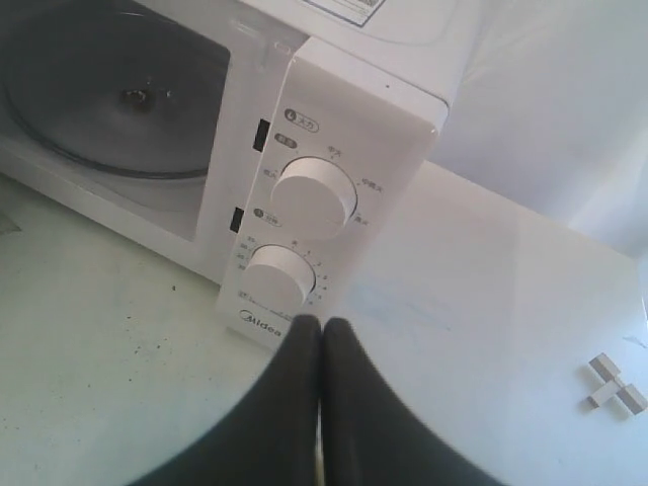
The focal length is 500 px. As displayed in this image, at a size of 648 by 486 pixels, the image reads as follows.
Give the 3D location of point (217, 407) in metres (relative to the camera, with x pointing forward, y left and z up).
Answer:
(0.372, 0.078, -0.138)

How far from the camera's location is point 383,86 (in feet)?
0.779

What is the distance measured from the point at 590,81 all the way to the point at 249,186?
0.479m

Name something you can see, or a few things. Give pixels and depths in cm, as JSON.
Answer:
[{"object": "knob panel", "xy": [315, 197], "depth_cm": 26.2}]

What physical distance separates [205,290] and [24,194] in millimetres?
185

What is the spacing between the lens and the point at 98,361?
370mm

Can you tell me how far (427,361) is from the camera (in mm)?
449

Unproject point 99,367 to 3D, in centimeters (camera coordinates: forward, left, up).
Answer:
(36.7, 16.2, -10.7)

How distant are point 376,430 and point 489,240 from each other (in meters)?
0.560

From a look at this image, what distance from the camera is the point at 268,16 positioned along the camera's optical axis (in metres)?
0.247

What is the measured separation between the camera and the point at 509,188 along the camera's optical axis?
0.718 meters

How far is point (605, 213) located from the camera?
2.257ft

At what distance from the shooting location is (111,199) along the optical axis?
0.396 meters

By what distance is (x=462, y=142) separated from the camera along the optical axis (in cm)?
70.0

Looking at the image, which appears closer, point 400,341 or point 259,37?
point 259,37

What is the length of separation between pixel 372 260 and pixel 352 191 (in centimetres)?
26.6

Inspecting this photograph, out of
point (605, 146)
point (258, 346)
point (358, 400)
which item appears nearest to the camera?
point (358, 400)

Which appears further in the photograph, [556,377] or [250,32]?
[556,377]
